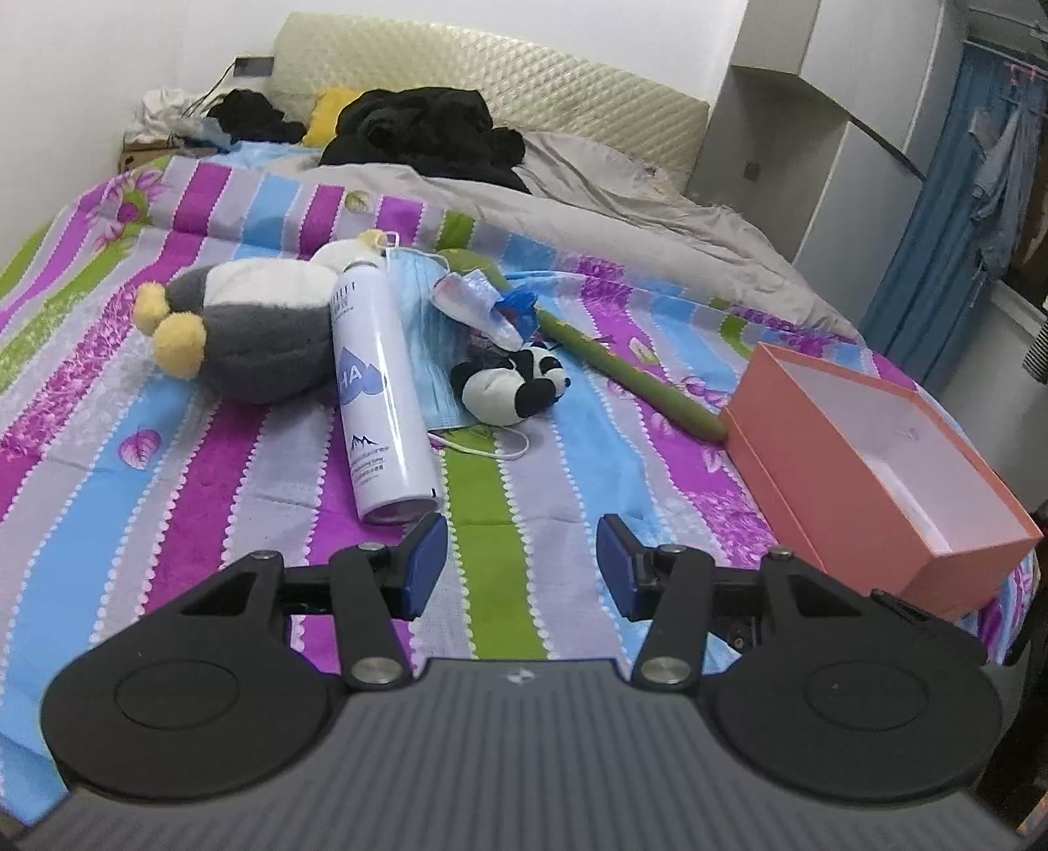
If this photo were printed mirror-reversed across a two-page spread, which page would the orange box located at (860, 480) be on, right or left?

left

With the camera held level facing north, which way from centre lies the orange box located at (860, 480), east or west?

east

